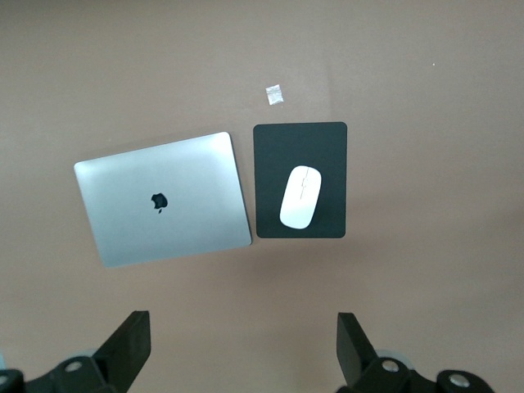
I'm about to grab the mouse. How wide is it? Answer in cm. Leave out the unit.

6.0

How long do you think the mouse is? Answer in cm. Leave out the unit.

11.4

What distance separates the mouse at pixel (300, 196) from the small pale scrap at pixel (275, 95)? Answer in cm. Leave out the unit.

18.1

